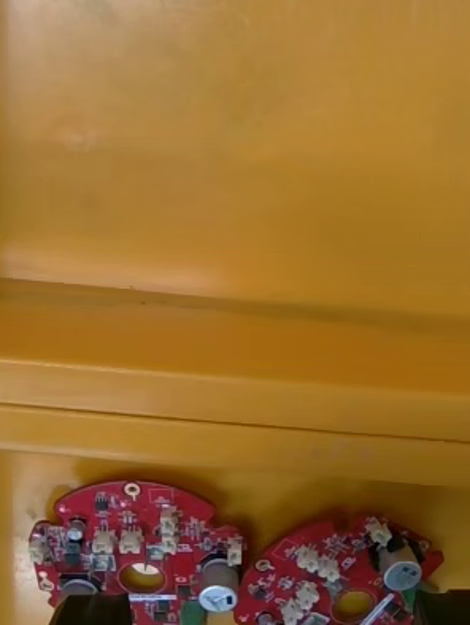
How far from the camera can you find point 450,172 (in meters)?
0.22

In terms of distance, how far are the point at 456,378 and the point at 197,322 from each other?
0.294 feet

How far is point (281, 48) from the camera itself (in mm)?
215

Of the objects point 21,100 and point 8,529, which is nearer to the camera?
point 21,100

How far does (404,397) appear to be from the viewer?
182 millimetres

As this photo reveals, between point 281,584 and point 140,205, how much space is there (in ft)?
0.55

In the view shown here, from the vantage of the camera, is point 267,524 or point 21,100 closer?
point 21,100

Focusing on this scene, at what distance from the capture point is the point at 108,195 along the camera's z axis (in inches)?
9.19

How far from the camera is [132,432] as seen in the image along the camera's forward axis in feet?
0.62

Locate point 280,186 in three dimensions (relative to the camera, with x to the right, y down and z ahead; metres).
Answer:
(0.017, -0.046, 0.229)

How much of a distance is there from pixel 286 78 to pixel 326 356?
9.8 centimetres

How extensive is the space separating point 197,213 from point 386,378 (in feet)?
0.31

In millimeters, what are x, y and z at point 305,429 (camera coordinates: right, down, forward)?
(21, 35, 186)

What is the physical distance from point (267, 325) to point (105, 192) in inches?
3.04

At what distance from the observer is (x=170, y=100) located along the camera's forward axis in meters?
0.22

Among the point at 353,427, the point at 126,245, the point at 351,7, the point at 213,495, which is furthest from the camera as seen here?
the point at 213,495

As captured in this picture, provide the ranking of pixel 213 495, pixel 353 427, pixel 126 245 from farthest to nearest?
1. pixel 213 495
2. pixel 126 245
3. pixel 353 427

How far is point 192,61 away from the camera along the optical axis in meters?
0.22

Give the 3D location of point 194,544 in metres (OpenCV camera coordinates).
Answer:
(-0.017, 0.097, 0.260)

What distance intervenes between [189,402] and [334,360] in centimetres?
4.9

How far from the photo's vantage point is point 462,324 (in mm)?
238

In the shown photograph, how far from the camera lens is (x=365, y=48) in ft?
0.70

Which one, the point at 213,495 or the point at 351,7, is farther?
the point at 213,495
